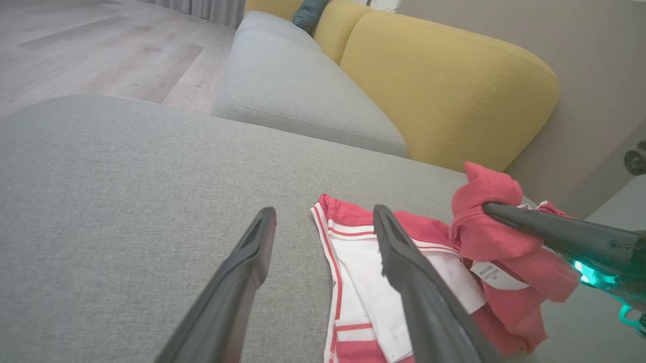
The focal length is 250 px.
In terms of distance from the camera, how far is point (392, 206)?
341 mm

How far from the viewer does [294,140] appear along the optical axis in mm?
426

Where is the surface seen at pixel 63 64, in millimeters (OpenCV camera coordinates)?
(-1206, -597, 1067)

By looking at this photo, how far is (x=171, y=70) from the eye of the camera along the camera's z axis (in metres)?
1.417

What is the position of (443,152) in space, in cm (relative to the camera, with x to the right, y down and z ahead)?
(35.6, -12.0, 72.3)

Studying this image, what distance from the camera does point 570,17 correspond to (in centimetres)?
69.5

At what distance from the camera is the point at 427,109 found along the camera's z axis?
0.767 metres

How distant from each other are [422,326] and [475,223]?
0.470 ft

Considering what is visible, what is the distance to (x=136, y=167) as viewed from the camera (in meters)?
0.252

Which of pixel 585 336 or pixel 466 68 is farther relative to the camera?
pixel 466 68

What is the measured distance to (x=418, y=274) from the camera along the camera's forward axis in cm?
7.2

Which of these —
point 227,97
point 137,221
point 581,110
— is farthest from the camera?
point 581,110

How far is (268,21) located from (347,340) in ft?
7.083

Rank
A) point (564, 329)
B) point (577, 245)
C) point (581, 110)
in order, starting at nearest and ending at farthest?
point (577, 245) < point (564, 329) < point (581, 110)

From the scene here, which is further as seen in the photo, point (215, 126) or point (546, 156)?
point (546, 156)

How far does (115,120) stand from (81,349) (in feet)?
0.938

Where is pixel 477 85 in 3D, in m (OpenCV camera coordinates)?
(0.402, -0.279, 0.629)

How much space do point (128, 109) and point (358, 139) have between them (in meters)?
0.502

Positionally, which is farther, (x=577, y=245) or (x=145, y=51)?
(x=145, y=51)

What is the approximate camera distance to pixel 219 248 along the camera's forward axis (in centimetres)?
21.1

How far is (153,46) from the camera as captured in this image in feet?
5.337

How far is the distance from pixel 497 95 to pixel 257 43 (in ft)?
3.037

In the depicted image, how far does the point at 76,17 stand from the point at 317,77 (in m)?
2.035
